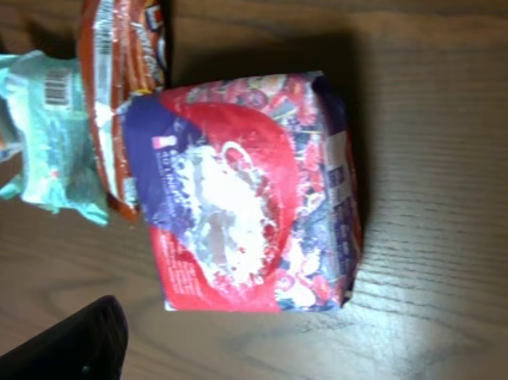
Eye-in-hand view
- Horizontal and vertical move so the jaws point at the package near 237,142? Round it. Say it as you would aloud.
- Left: four centimetres, up: one centimetre
- How far forward of the tool tip is the package near 237,142, along the tool axis? Round it. Say it as you would aloud.
- Eleven centimetres
